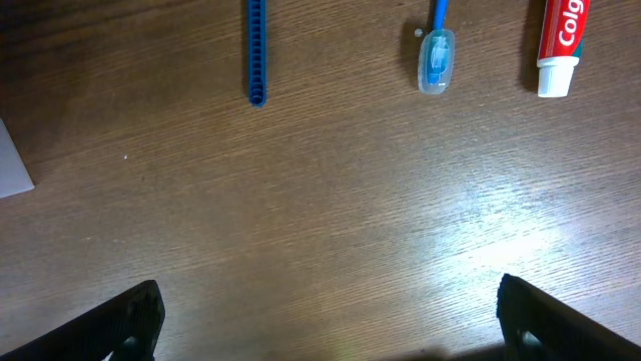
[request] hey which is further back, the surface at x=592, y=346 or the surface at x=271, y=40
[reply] the surface at x=271, y=40
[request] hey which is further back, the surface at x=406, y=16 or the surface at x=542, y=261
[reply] the surface at x=542, y=261
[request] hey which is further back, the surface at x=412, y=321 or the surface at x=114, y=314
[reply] the surface at x=412, y=321
